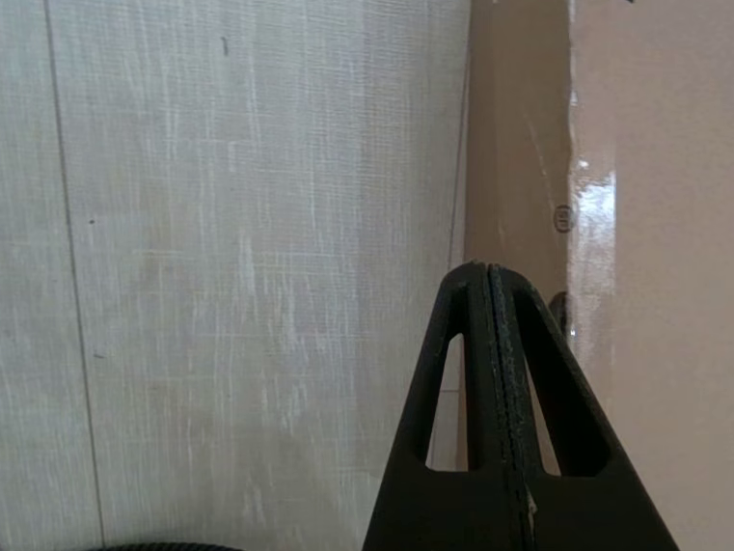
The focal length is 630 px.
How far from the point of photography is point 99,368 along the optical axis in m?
0.360

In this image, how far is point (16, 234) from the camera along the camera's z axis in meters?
0.337

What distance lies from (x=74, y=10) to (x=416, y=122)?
0.169 m

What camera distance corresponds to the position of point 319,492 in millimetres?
397

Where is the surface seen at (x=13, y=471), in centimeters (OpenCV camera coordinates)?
(-19.8, 11.1, 36.9)

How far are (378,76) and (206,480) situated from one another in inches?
10.00

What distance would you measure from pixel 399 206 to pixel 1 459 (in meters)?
0.263

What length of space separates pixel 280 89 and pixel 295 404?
0.178 meters

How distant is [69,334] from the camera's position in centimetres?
35.3

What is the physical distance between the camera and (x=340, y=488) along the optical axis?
39.8 cm

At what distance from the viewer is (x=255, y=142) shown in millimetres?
338

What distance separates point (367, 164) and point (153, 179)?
11.0cm

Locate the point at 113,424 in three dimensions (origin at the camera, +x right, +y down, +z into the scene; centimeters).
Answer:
(-14.4, 8.4, 36.9)

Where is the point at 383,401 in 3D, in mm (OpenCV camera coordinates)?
(10, 76, 384)

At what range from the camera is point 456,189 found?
1.153 ft

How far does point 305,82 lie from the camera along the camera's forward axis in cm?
33.3

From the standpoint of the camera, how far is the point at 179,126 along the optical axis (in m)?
0.332

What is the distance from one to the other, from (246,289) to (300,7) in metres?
0.148
